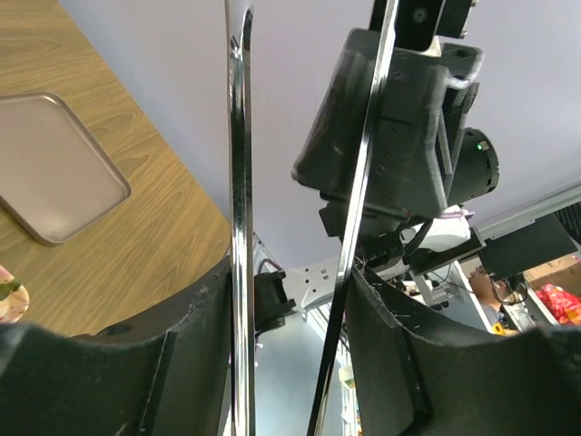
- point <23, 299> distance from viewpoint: 35.0 cm
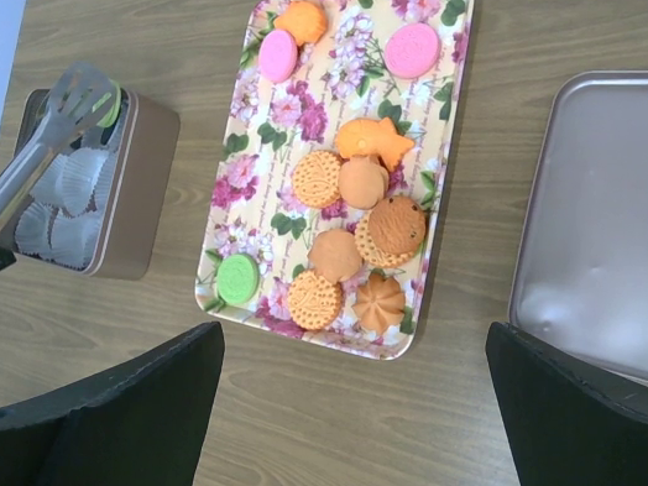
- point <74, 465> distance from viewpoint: 7.6 cm
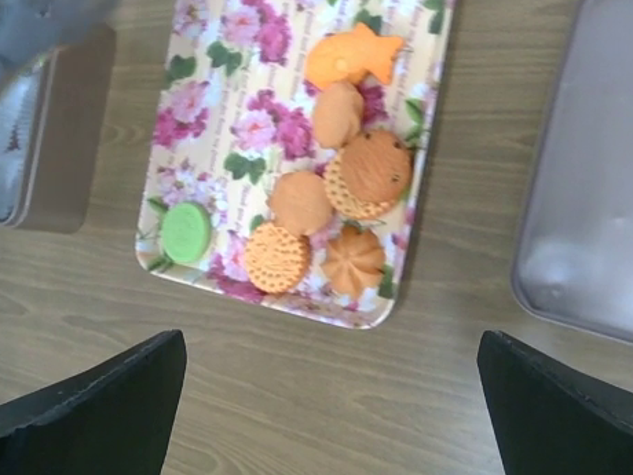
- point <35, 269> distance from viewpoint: 50.0 cm
